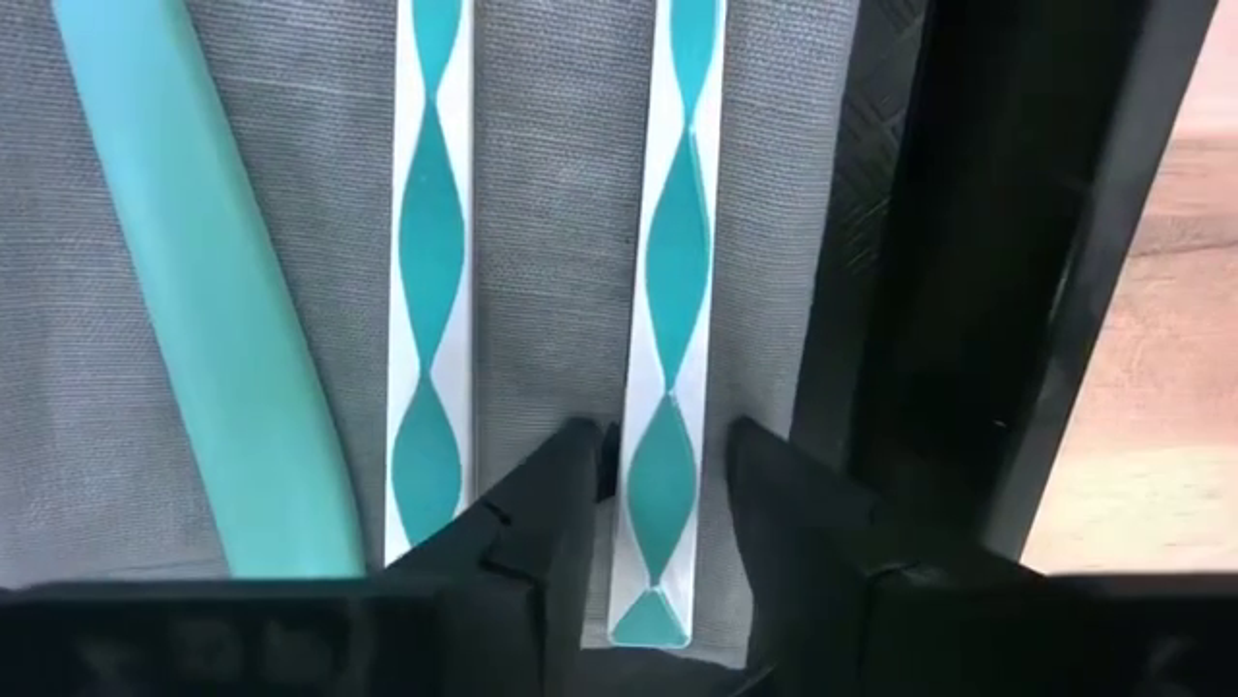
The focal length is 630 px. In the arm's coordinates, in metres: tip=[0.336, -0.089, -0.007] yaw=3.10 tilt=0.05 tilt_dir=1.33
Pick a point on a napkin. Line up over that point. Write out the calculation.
Napkin: at (532, 231)
Where the gripper would land: (679, 456)
Gap right in the image ≈ -0.023 m
Gap up in the image ≈ 0.040 m
Image right, in the arm's axes = (cos(yaw), sin(yaw)) = (cos(3.10), sin(3.10)) = (-0.999, 0.042)
Image up, in the arm's axes = (-sin(yaw), cos(yaw)) = (-0.042, -0.999)
Move = gap right * image right + gap up * image up = -0.023 * (-0.999, 0.042) + 0.040 * (-0.042, -0.999) = (0.021, -0.041) m
New position = tip + move = (0.336, -0.089) + (0.021, -0.041) = (0.357, -0.130) m
Distance to move = sqrt(0.021^2 + (-0.041)^2) = 0.046 m
Lined up before the move (within 0.02 m)? 0.046 >= 0.02, so no
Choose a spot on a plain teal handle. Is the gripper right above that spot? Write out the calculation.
Plain teal handle: at (194, 291)
Where the gripper would land: (679, 456)
Gap right in the image ≈ -0.069 m
Gap up in the image ≈ 0.033 m
Image right, in the arm's axes = (cos(yaw), sin(yaw)) = (cos(3.10), sin(3.10)) = (-0.999, 0.042)
Image up, in the arm's axes = (-sin(yaw), cos(yaw)) = (-0.042, -0.999)
Move = gap right * image right + gap up * image up = -0.069 * (-0.999, 0.042) + 0.033 * (-0.042, -0.999) = (0.068, -0.036) m
New position = tip + move = (0.336, -0.089) + (0.068, -0.036) = (0.404, -0.125) m
Distance to move = sqrt(0.068^2 + (-0.036)^2) = 0.077 m
Lined up (within 0.02 m)? 0.077 >= 0.02, so no
